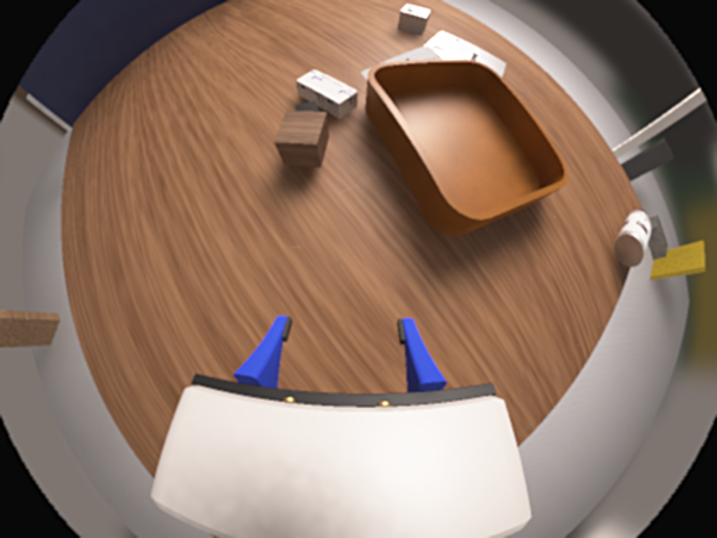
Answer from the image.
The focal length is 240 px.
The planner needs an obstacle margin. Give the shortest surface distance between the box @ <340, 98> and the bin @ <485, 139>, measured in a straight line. about 1.0 cm
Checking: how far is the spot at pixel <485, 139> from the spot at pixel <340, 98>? about 19.8 cm
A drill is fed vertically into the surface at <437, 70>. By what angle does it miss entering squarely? about 90°
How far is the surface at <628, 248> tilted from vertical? about 0°
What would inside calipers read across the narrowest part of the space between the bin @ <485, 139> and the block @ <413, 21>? about 16.8 cm
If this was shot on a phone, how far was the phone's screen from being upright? about 82°
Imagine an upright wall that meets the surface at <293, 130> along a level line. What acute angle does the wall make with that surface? about 90°
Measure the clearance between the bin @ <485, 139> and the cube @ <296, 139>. about 5.8 cm
